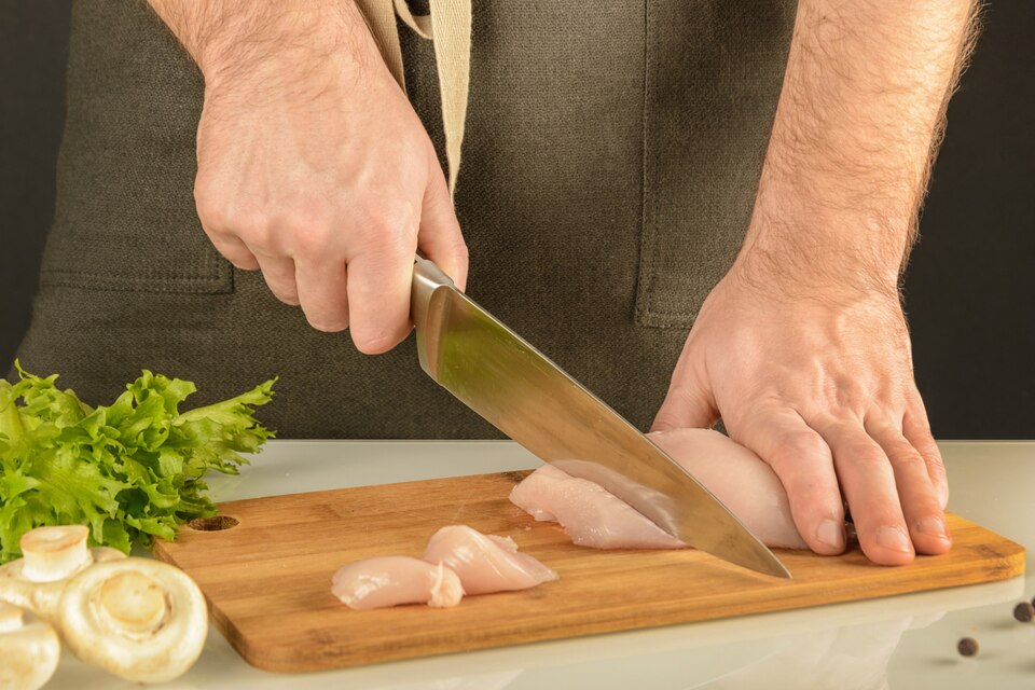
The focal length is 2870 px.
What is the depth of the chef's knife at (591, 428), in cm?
103.6
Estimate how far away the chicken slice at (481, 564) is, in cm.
96.9
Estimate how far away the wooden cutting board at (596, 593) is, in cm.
98.7
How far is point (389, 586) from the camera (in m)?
0.957
